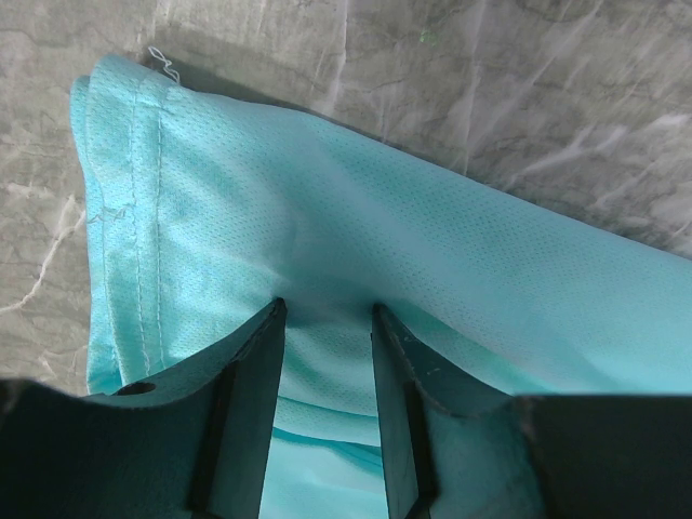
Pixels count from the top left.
For the fingertips to be even with the teal cloth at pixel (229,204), the arm must advance 0.012 m.
To line up with the teal cloth, the gripper must shift left.
